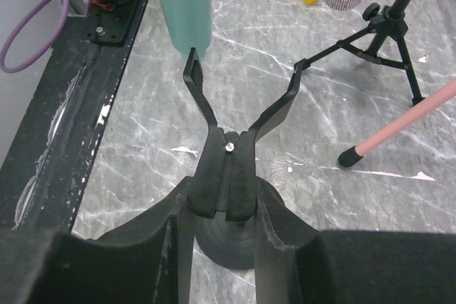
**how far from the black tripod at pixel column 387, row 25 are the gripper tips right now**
Around 29.9cm to the black tripod at pixel column 387, row 25.

